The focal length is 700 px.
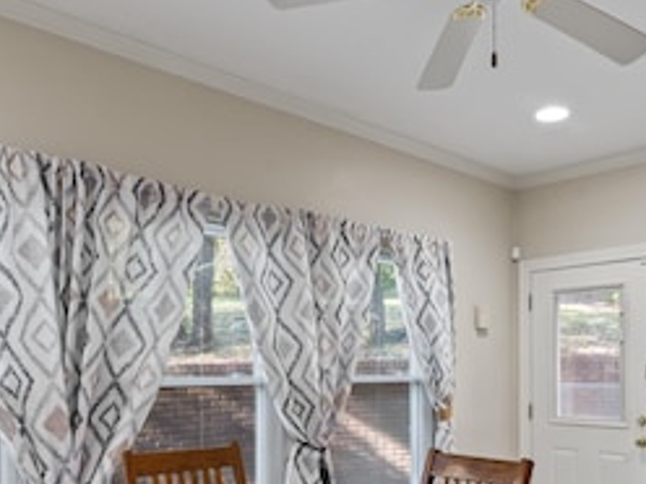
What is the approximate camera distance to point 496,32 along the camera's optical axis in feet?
9.21

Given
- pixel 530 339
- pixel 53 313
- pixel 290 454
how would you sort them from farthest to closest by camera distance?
pixel 530 339 > pixel 290 454 > pixel 53 313

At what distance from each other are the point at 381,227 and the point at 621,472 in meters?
2.11

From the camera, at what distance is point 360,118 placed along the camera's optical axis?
154 inches

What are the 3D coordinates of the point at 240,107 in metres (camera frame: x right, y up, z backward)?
(-0.35, 0.60, -3.55)

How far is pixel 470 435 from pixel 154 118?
2.62 m

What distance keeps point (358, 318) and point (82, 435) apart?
4.90ft

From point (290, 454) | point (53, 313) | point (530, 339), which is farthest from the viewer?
point (530, 339)

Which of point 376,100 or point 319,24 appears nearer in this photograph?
point 319,24

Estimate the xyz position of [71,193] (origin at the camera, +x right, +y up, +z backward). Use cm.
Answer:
(-92, 15, -288)

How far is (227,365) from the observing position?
135 inches

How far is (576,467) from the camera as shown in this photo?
4.18m

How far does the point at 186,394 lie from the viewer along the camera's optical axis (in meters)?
3.26

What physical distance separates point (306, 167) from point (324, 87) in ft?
1.40

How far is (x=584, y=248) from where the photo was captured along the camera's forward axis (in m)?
4.38

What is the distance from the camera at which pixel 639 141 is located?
13.1 ft

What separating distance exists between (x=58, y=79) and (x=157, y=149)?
44cm

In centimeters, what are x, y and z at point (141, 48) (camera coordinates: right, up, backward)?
(-71, 76, -322)

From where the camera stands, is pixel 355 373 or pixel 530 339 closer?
pixel 355 373

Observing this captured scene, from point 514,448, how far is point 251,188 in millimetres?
2581

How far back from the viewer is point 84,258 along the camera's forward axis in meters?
2.88

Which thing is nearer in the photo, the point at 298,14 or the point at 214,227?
the point at 298,14

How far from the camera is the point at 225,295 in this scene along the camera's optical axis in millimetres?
3453
